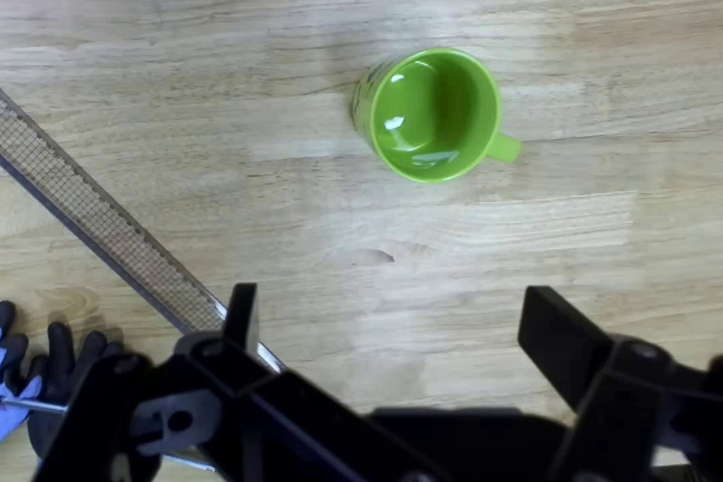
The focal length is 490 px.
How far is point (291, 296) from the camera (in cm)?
46.1
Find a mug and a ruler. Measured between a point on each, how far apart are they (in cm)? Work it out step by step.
Mug: at (439, 120), depth: about 40.3 cm
Ruler: at (37, 161), depth: about 41.0 cm
Difference across the image: about 33.5 cm
Depth difference = 41.0 - 40.3 = 0.7 cm
Total distance = sqrt(difference across the image^2 + depth difference^2) = sqrt(33.5^2 + 0.7^2) = 33.5 cm
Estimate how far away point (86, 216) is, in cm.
42.7
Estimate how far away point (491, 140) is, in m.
0.32
